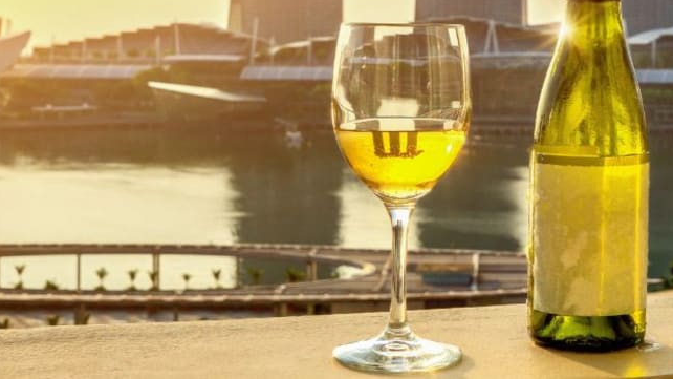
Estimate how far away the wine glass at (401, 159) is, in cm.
155.9
